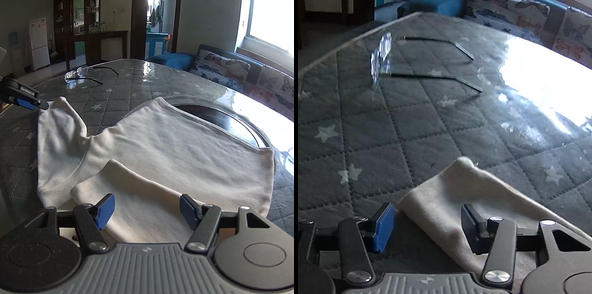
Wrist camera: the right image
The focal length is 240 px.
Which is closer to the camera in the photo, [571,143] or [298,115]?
[298,115]

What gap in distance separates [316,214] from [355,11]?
2.610 m

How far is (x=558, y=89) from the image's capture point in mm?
377

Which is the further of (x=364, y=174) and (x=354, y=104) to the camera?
(x=354, y=104)

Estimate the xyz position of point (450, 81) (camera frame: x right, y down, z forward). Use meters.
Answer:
(0.008, -0.089, 0.318)

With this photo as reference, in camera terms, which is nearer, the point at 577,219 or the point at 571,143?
the point at 577,219

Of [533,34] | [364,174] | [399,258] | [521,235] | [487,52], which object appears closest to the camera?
[521,235]

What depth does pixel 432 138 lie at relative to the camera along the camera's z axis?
0.770 feet

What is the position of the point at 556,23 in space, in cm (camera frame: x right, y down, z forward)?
(86.7, -93.8, 149.0)

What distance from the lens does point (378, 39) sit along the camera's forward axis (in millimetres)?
391

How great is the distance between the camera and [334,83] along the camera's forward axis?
0.908 feet

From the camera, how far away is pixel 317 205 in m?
0.163

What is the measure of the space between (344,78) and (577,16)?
5.886 feet

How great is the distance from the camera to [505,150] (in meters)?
0.242

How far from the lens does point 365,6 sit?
2.161m

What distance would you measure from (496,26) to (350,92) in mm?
1505

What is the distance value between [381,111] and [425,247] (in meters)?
0.156

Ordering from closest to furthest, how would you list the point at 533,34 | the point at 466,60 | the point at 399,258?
the point at 399,258 < the point at 466,60 < the point at 533,34

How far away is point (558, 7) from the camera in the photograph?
1.418 m

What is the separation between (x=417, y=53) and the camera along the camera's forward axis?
36.8 cm

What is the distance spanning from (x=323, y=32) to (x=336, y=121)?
246.0 cm

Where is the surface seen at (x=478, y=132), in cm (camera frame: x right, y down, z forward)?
(3.6, -1.6, 25.4)

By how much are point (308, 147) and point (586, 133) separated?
0.349 meters
